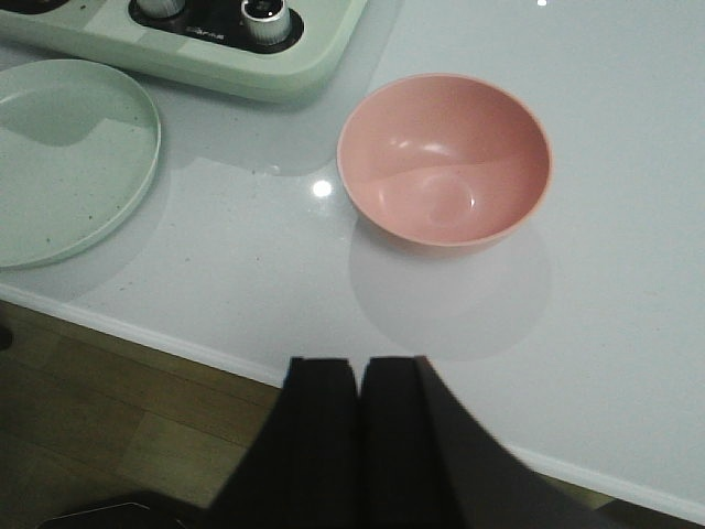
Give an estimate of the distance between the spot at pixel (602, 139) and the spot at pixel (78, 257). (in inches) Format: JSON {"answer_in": 15.4}
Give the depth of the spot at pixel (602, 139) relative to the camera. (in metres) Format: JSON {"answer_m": 0.415}
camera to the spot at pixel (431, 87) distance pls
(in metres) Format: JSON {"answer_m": 0.367}
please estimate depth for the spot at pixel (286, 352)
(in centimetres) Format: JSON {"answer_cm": 34.4}
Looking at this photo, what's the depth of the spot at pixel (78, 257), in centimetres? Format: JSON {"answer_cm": 37.7}
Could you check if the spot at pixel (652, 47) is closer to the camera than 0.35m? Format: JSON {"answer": false}
